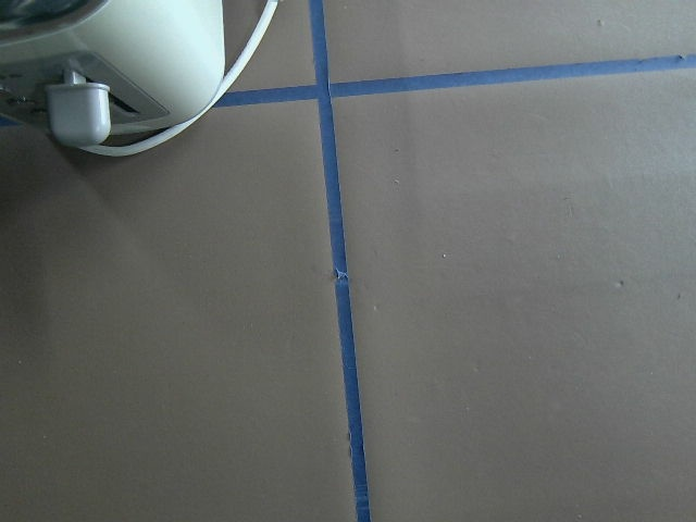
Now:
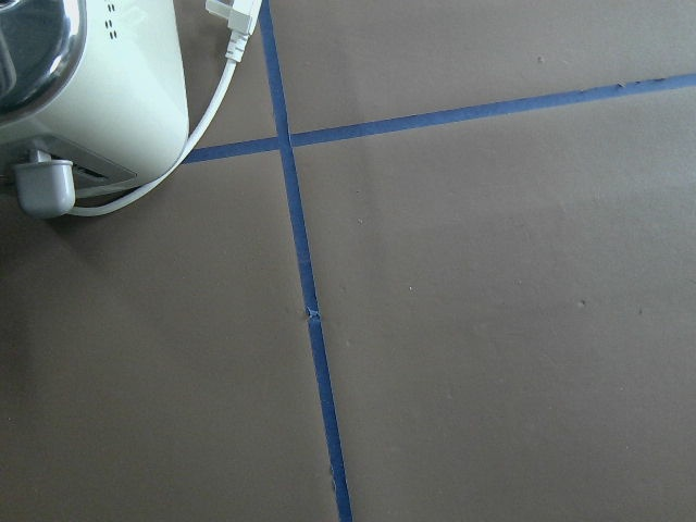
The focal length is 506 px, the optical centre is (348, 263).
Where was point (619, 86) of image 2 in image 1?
[680, 58]
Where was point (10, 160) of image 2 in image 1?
[41, 80]
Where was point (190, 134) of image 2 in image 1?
[225, 74]
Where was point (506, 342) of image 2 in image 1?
[538, 317]
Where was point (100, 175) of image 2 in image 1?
[132, 109]
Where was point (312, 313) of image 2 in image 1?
[340, 275]
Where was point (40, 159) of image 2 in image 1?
[75, 81]
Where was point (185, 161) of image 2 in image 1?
[218, 104]
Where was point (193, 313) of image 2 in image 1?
[216, 266]
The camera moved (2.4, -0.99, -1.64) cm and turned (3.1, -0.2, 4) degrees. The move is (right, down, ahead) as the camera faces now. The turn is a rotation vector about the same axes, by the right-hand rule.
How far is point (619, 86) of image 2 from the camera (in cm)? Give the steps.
Same point in image 1: (680, 58)
Lens distortion: small
With the camera's turn undone = (680, 58) rotated by (-3.1, 0.2, -4) degrees = (662, 67)
Disparity in x = 662 − 619 = 43 px
Pixels from centre = 662 − 348 = 314 px
Depth = (focal length × move right − pixels from centre × move ahead) ÷ disparity = (506 × 2.4 − 314 × (-1.64)) ÷ 43 = (1214.4 − (-514.96)) ÷ 43 = 1729.36 ÷ 43 = 40.2 cm
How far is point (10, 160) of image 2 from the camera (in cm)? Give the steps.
Same point in image 1: (41, 80)
Lens distortion: small
With the camera's turn undone = (41, 80) rotated by (-3.1, 0.2, -4) degrees = (38, 132)
Disparity in x = 38 − 10 = 28 px
Pixels from centre = 38 − 348 = -310 px
Depth = (focal length × move right − pixels from centre × move ahead) ÷ disparity = (506 × 2.4 − (-310) × (-1.64)) ÷ 28 = (1214.4 − 508.4) ÷ 28 = 706 ÷ 28 = 25.2 cm
